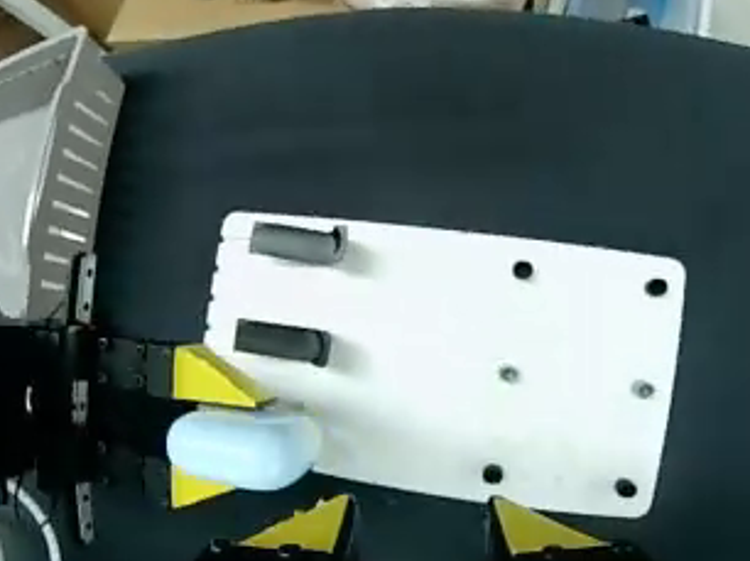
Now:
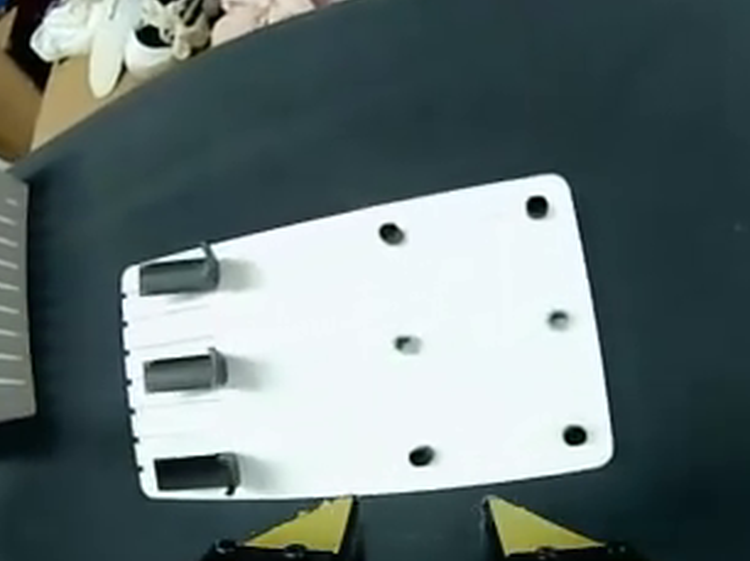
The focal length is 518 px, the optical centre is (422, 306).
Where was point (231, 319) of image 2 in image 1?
[340, 300]
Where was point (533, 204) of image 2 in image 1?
[654, 284]
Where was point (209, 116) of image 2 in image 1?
[355, 82]
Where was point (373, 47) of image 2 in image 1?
[541, 74]
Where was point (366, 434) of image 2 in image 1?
[450, 443]
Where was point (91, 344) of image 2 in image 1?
[163, 270]
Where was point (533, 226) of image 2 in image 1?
[646, 302]
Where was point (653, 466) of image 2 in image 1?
[681, 528]
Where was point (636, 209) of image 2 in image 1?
[730, 311]
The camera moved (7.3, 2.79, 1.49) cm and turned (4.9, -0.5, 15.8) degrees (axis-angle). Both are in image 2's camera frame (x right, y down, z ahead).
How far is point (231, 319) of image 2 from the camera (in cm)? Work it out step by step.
In image 1: (340, 300)
Lens distortion: too large to triangulate
Depth ≈ 30.0 cm
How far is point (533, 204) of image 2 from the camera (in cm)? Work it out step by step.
In image 1: (654, 284)
Lens distortion: too large to triangulate
Depth ≈ 26.8 cm
